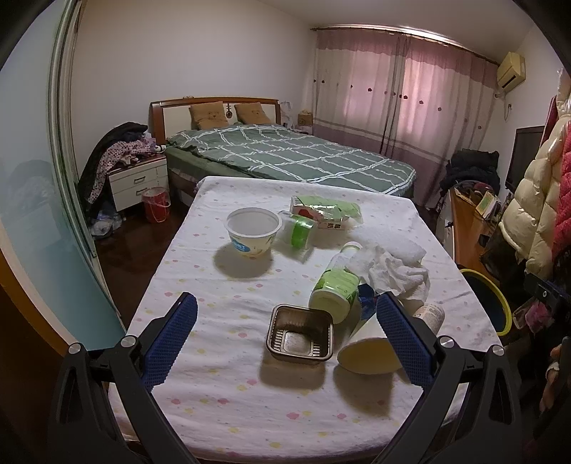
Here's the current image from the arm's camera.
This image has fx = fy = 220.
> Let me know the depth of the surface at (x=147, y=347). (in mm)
About 63 mm from the camera.
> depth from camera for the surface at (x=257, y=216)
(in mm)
The surface at (x=257, y=216) sits about 395 mm away.
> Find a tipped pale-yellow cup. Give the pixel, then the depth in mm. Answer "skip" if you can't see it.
(x=368, y=352), 188 mm
